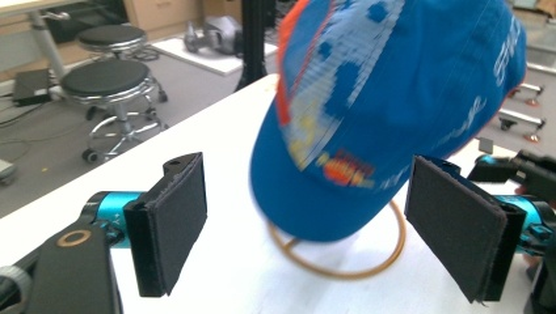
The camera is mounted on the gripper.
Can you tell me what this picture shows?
A blue cap with colorful graphics is between two black gripper jaws above a white table.

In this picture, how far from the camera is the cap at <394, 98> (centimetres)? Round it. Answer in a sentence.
I'd say 17 cm.

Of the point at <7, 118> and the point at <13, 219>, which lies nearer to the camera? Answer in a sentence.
I'd say the point at <13, 219>.

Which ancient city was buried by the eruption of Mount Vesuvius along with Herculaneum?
Pompeii

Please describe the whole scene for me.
A blue cap with orange and yellow details is between the black jaws of a gripper, over a white tabletop with a tan ring-shaped object on it. Behind the table, round black stools on wheels stand on a grey floor. Cabinets and other equipment can be seen in the background.

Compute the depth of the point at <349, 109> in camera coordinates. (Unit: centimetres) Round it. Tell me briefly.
About 18 cm from the camera.

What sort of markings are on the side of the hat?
Lighter blue patches and colorful printed graphics

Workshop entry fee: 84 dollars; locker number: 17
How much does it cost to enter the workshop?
84 dollars

